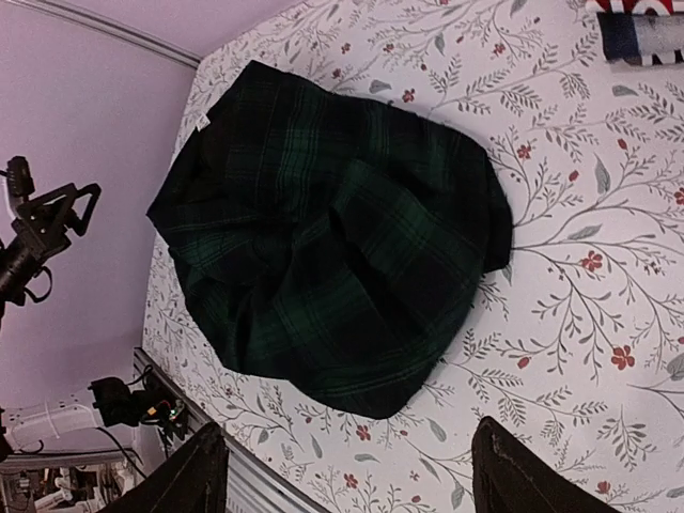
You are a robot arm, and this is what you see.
Question: I want to know how far the spot at pixel column 230, row 189 is from the camera. Reply in plain English.
Answer: 41.2 centimeters from the camera.

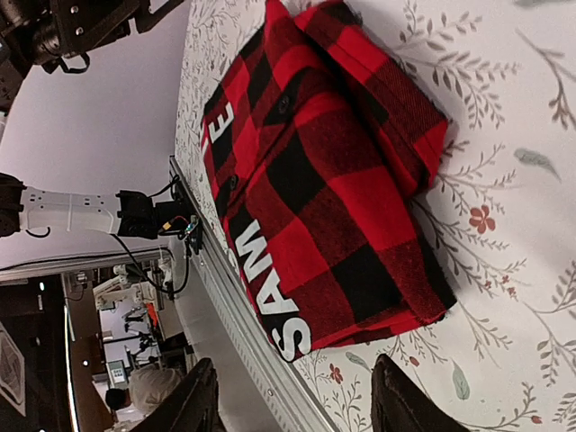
Question: I want to know how far the spot at pixel column 224, row 202 is from the camera. Reply in plain English.
Answer: 25.7 centimeters from the camera.

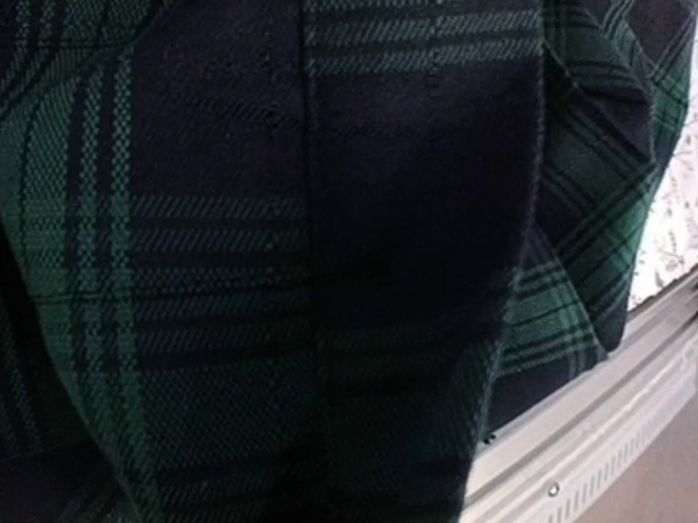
Question: I want to know how far the spot at pixel column 677, row 337 is from the camera. Reply in plain English.
Answer: 46.7 centimeters from the camera.

